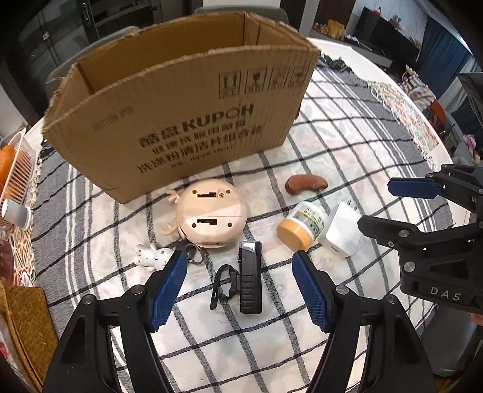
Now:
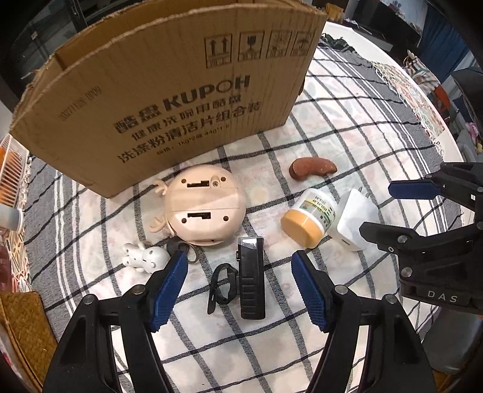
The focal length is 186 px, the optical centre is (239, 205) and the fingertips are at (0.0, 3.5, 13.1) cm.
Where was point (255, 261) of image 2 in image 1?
[254, 262]
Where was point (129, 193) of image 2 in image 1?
[142, 200]
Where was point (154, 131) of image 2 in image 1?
[171, 147]
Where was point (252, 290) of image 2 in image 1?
[251, 288]
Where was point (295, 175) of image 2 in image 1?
[290, 190]
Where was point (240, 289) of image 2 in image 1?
[240, 287]
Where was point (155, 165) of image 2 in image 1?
[167, 177]
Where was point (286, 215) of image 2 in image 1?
[281, 224]
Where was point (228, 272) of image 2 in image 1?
[230, 272]
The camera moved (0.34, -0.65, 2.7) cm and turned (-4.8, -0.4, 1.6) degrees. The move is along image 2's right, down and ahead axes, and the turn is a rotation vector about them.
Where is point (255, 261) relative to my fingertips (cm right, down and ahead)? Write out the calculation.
Match in image 1: (254, 262)
Lens distortion: small
Corrected for the turn = (254, 262) rotated by (4.8, 0.4, -1.6) degrees = (256, 245)
Parallax in y = 245 - 261 = -16 px
Pixels from centre = 245 - 205 = 40 px
Depth = (focal length * move down - pixels from centre * move ahead) / parallax = (186 * (-0.65) - 40 * 2.7) / (-16) = (-120.9 - 108) / (-16) = -228.9 / (-16) = 14.3 cm
Right of the camera = (x - centre x) * depth / focal length = (255 - 239) * 14.3 / 186 = 1.2 cm
Down from the camera = (y - centre y) * depth / focal length = (261 - 205) * 14.3 / 186 = 4.3 cm
Offset = (right, down, depth) - fingertips = (1.2, 4.3, 14.3) - (0.0, 3.5, 13.1) = (1.2, 0.8, 1.2) cm
Is that point where the fingertips would close? maybe
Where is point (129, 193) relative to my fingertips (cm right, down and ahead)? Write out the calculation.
Match in image 1: (142, 200)
Lens distortion: too large to triangulate
Depth ~ 18.1 cm
Right of the camera ~ -12.2 cm
Down from the camera ~ -1.4 cm
Offset = (right, down, depth) - fingertips = (-12.2, -1.4, 18.1) - (0.0, 3.5, 13.1) = (-12.2, -4.9, 5.0) cm
Is that point where the fingertips would close? no
